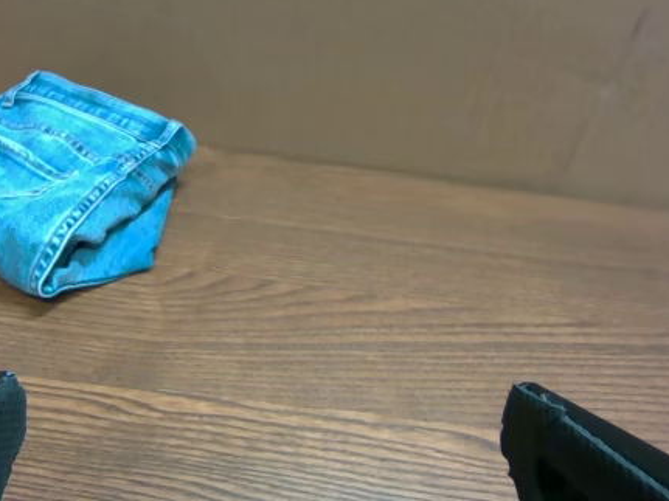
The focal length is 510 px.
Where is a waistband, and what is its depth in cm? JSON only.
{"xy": [143, 123], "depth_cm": 47.6}
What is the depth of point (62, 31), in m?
0.54
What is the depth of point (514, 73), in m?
0.56
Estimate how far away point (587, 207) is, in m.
0.62
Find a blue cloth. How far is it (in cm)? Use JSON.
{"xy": [39, 174], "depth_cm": 39.9}
